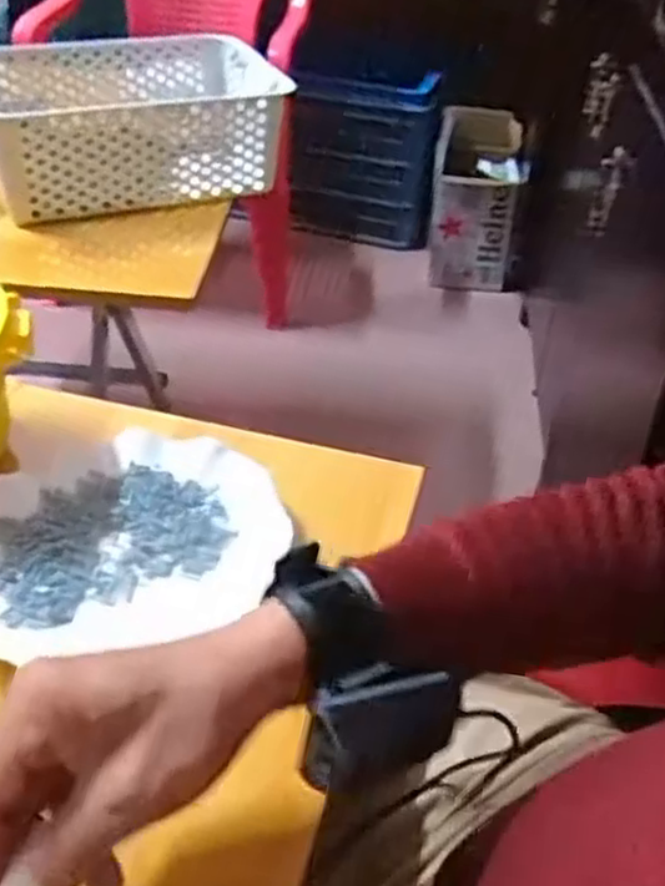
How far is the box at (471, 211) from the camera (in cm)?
181.1
